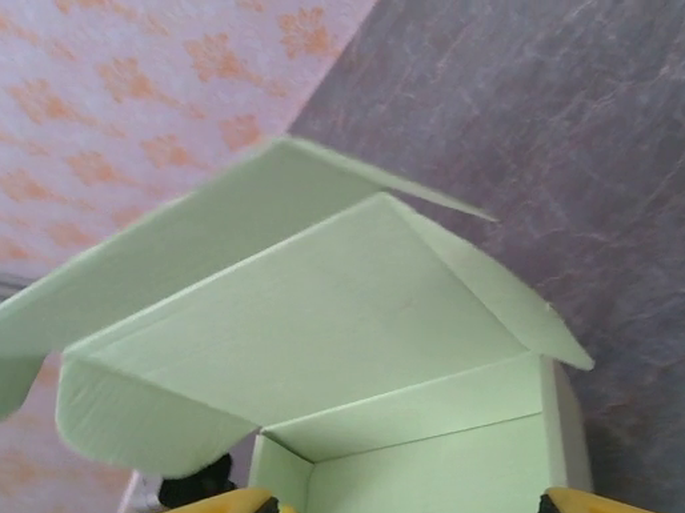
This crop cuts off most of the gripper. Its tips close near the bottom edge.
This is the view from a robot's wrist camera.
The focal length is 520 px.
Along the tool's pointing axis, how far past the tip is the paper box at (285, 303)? 8.0 cm
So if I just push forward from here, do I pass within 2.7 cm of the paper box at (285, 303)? No
